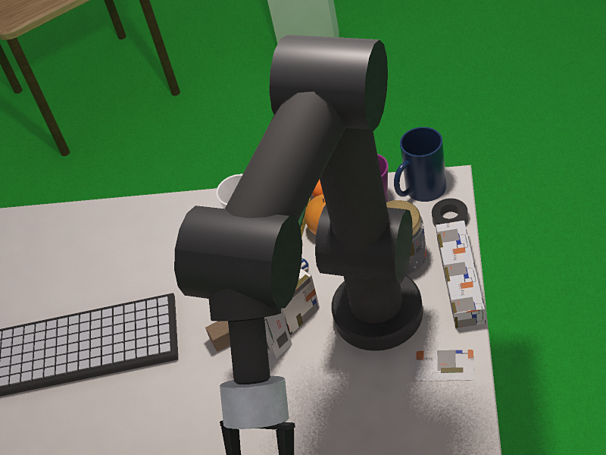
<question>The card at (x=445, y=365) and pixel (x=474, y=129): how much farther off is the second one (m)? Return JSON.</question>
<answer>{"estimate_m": 1.26}</answer>
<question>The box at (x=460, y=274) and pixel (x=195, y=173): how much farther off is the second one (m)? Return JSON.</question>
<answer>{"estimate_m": 1.27}</answer>
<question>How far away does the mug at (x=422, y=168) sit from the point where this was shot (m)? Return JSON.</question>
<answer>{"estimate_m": 1.70}</answer>
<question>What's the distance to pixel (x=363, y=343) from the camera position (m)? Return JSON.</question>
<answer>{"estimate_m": 1.56}</answer>
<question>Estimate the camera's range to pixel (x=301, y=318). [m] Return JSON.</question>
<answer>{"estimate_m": 1.62}</answer>
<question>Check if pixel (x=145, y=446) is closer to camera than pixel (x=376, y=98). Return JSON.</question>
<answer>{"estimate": false}</answer>
